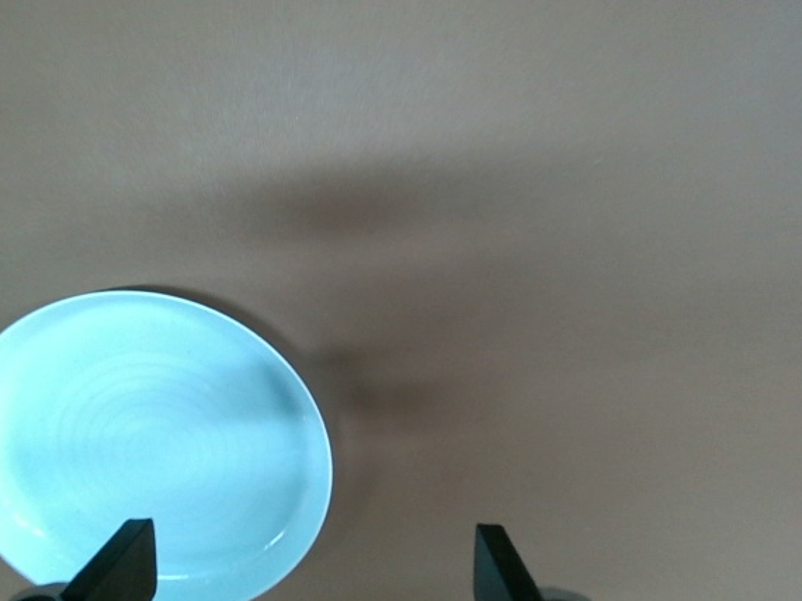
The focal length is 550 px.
Relative to the jaws and in their own frame, the plate seen at (x=117, y=406) is one hundred eleven millimetres left, twelve millimetres up and one hundred eighteen millimetres forward.
